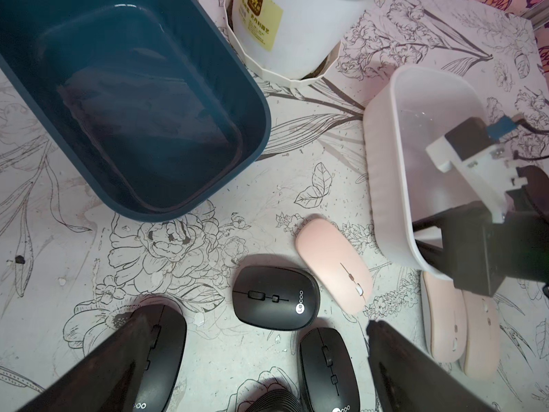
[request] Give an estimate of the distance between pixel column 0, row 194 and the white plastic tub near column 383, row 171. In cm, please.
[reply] 39.7 centimeters
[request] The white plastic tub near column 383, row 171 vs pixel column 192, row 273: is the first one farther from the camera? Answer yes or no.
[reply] yes
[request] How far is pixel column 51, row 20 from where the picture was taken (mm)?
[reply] 220 millimeters
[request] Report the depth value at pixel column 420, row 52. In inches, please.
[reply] 16.4 inches
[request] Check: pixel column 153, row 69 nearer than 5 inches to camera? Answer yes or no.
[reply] no
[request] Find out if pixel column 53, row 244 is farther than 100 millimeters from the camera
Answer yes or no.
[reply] yes
